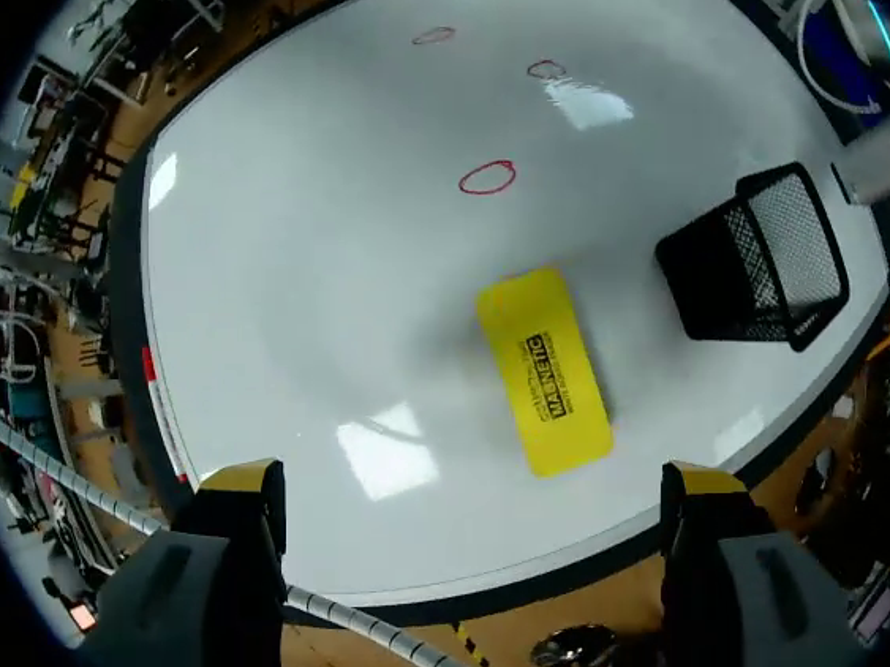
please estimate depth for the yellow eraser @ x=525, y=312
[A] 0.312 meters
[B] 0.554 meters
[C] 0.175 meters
[C] 0.175 meters

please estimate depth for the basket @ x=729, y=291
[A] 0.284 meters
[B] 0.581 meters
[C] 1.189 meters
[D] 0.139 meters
[D] 0.139 meters

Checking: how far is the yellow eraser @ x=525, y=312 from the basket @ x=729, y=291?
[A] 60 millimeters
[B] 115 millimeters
[B] 115 millimeters

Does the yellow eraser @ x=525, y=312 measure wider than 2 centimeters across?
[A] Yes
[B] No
[A] Yes

